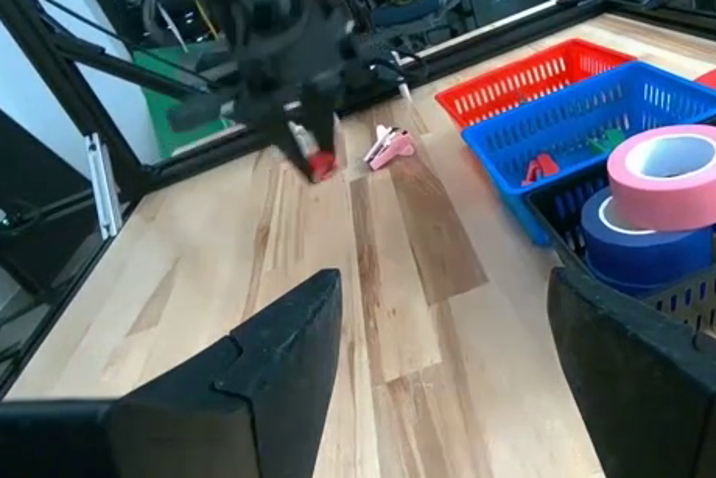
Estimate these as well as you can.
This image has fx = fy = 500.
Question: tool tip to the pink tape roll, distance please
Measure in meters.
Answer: 0.199 m.

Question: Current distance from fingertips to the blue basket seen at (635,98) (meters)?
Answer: 0.354 m.

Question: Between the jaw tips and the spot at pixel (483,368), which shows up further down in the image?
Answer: The spot at pixel (483,368).

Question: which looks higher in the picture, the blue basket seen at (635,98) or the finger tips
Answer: The blue basket seen at (635,98).

